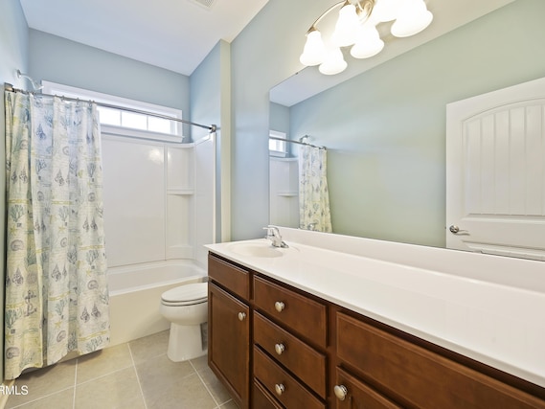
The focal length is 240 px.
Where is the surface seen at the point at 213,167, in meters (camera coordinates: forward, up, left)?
(2.25, 0.36, 0.58)

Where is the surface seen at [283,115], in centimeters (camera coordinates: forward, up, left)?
(169, 63, -7)

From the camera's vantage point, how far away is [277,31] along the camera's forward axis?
1.73m

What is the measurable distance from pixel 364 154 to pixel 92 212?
1927 millimetres

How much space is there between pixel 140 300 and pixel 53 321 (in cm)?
56

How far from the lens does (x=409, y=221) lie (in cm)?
109

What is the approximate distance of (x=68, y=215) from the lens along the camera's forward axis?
1.64m

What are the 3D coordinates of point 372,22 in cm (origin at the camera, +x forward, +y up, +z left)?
(118, 88, -47)

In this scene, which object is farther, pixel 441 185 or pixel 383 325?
pixel 441 185

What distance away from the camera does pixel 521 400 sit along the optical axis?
0.43 meters

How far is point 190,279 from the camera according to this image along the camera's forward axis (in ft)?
7.13

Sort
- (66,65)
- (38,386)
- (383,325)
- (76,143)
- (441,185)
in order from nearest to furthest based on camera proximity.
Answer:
(383,325), (441,185), (38,386), (76,143), (66,65)

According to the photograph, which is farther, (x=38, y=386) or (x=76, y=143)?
(x=76, y=143)

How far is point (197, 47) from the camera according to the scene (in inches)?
90.2

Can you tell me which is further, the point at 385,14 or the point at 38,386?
the point at 38,386

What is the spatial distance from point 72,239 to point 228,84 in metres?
1.83

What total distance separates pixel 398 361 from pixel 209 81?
2601 mm

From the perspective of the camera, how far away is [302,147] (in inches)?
62.4

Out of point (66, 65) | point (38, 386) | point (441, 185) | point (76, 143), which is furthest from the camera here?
point (66, 65)

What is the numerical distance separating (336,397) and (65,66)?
319cm

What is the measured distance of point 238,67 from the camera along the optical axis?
6.94 feet

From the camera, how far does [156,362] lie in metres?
1.66

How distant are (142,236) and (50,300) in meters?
1.10
